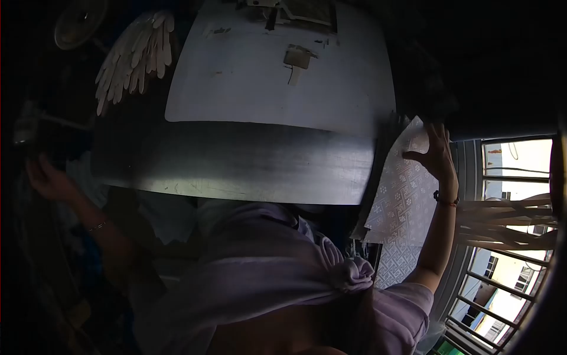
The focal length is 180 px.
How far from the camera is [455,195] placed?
241 millimetres

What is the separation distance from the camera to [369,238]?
35.8 cm

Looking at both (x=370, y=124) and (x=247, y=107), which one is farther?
(x=370, y=124)

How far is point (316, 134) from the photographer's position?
13.38 inches

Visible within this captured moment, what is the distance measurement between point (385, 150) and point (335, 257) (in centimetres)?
26.3

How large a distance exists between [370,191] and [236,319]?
33.6 centimetres

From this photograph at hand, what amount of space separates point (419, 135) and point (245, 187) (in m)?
0.382

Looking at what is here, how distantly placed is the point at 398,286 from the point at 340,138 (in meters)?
0.306

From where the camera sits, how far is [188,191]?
12.19 inches

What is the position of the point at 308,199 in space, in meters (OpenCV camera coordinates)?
(0.038, 0.043, 0.345)

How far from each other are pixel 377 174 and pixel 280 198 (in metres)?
0.211

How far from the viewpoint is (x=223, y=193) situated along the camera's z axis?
0.322m

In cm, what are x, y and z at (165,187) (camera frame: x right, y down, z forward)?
(-24.2, 2.2, 30.1)

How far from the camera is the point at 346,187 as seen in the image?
1.175 ft

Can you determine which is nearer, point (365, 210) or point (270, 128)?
point (270, 128)

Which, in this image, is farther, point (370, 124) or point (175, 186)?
point (370, 124)

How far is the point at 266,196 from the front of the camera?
0.333m

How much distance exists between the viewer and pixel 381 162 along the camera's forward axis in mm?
360

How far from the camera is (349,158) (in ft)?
1.165

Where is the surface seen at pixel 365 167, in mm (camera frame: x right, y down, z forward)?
(166, -20, 364)

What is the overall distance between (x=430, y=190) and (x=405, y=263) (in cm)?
24.6
